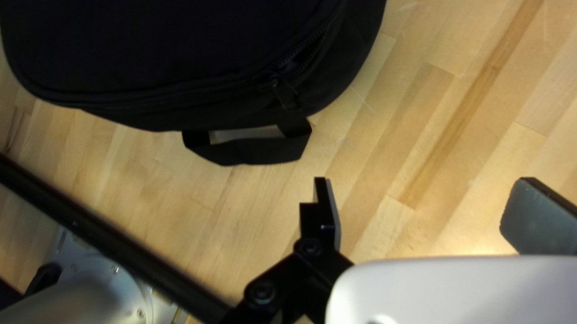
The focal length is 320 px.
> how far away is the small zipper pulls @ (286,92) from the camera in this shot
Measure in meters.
0.187
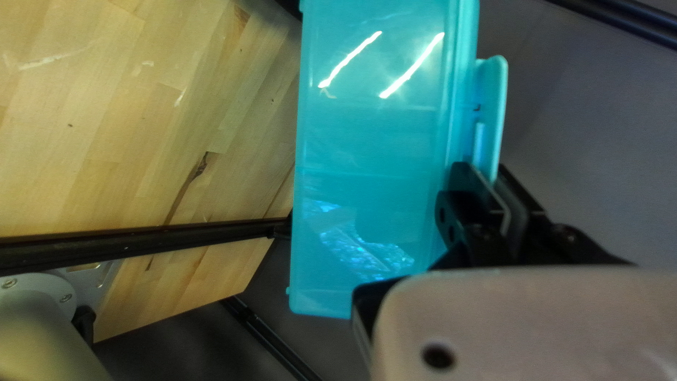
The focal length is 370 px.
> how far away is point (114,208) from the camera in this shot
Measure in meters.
0.326
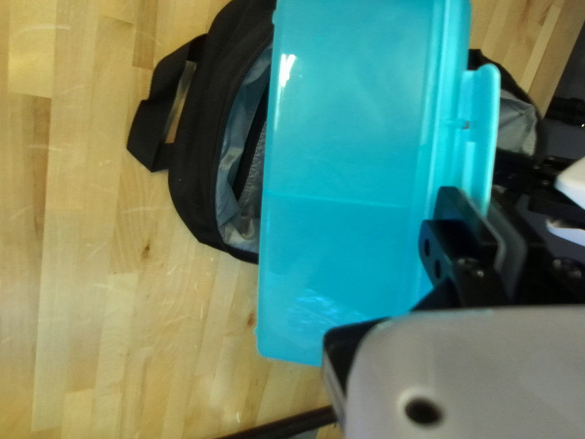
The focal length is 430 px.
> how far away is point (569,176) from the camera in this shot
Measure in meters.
0.303
